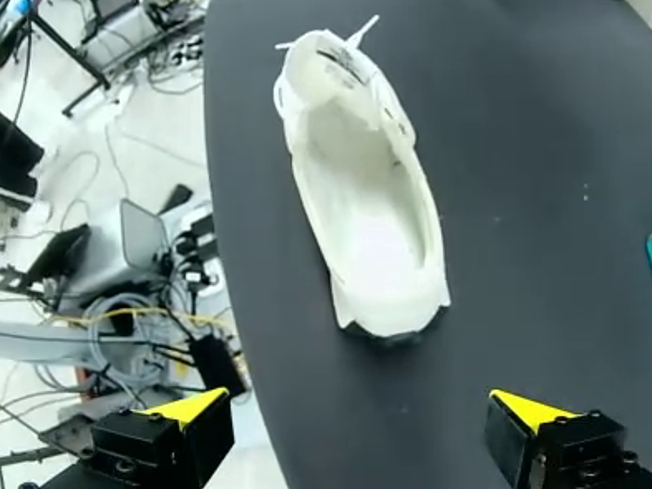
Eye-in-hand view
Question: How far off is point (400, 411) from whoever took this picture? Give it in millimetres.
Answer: Roughly 260 millimetres from the viewpoint.

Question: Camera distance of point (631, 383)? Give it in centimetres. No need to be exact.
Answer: About 22 centimetres from the camera.

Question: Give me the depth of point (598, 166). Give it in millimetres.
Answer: Somewhere near 276 millimetres.

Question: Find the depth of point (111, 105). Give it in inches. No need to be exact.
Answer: Estimated at 61 inches.

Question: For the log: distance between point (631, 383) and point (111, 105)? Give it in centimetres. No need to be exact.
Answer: The distance is about 216 centimetres.

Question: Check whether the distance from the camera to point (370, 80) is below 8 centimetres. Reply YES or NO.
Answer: NO.

